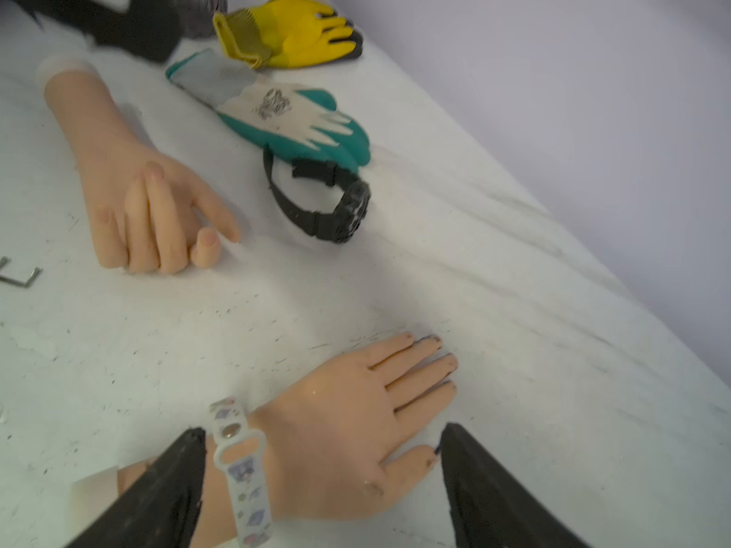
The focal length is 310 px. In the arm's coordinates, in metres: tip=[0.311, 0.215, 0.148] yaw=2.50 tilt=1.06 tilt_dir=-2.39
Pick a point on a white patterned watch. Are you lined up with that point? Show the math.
White patterned watch: at (246, 489)
Going straight down, the gripper lands at: (274, 457)
Offset right in the picture ≈ -0.017 m
Offset up in the picture ≈ -0.013 m
Picture right, in the arm's axes = (cos(yaw), sin(yaw)) = (cos(2.50), sin(2.50)) = (-0.801, 0.598)
Picture up, in the arm's axes = (-sin(yaw), cos(yaw)) = (-0.598, -0.801)
Move = offset right × picture right + offset up × picture up = -0.017 × (-0.801, 0.598) + (-0.013) × (-0.598, -0.801) = (0.021, 0.000) m
Target = tip + move = (0.311, 0.215) + (0.021, 0.000) = (0.332, 0.215) m
Length of the move = √(0.021² + 0.000²) = 0.021 m
Lined up (within 0.02 m)? 0.021 ≥ 0.02, so no
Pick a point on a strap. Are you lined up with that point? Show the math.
Strap: at (239, 451)
Going straight down, the gripper lands at: (274, 457)
Offset right in the picture ≈ -0.021 m
Offset up in the picture ≈ 0.000 m
Picture right, in the arm's axes = (cos(yaw), sin(yaw)) = (cos(2.50), sin(2.50)) = (-0.801, 0.598)
Picture up, in the arm's axes = (-sin(yaw), cos(yaw)) = (-0.598, -0.801)
Move = offset right × picture right + offset up × picture up = -0.021 × (-0.801, 0.598) + 0.000 × (-0.598, -0.801) = (0.017, -0.013) m
Target = tip + move = (0.311, 0.215) + (0.017, -0.013) = (0.328, 0.202) m
Length of the move = √(0.017² + (-0.013)²) = 0.021 m
Lined up (within 0.02 m)? 0.021 ≥ 0.02, so no
